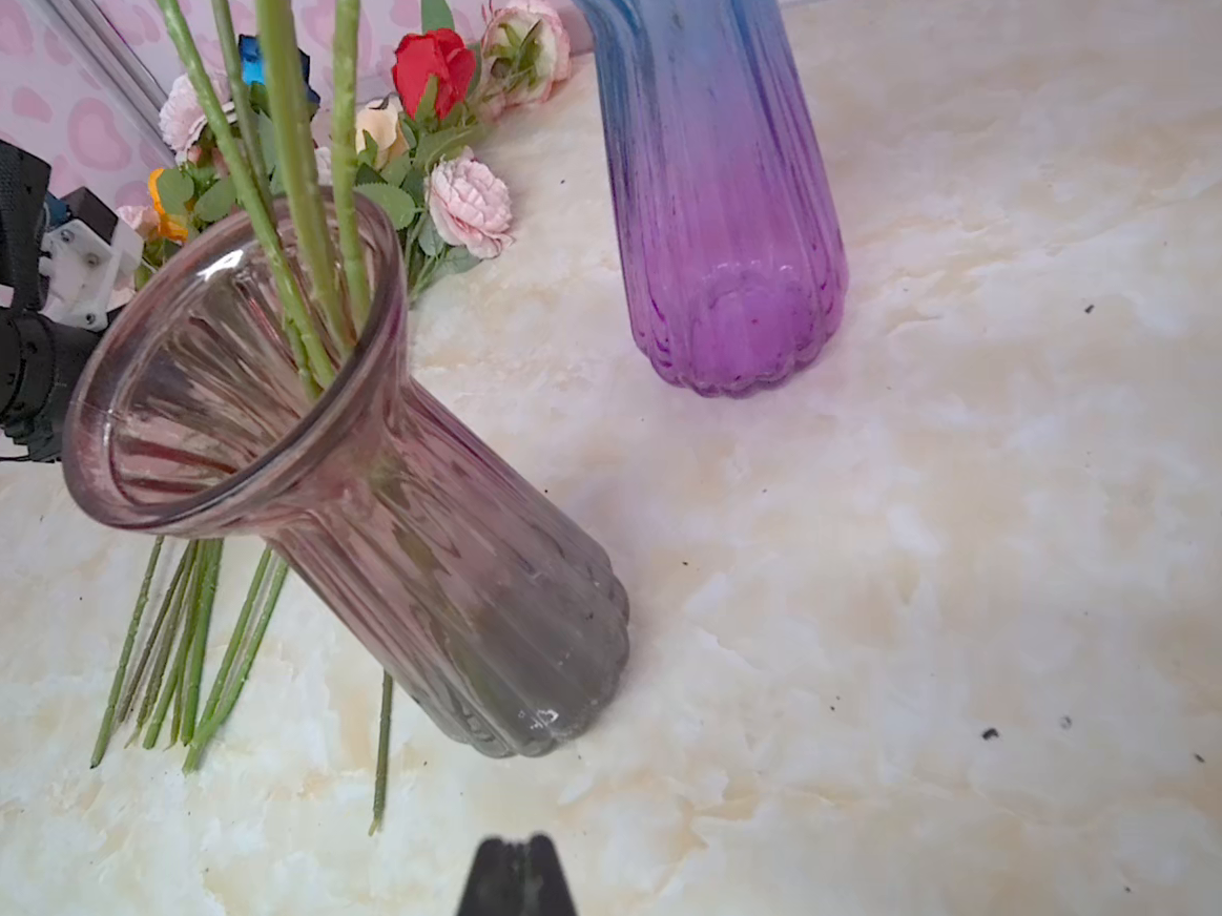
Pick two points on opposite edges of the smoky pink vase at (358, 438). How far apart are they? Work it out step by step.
Actual size: about 20.8 cm
Endpoints: (133, 300), (626, 603)
Size in pixels = sqrt((626 - 133)^2 + (603 - 300)^2) = 579 px
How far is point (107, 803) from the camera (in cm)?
38.9
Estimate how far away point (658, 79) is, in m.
0.244
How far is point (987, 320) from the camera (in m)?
0.325
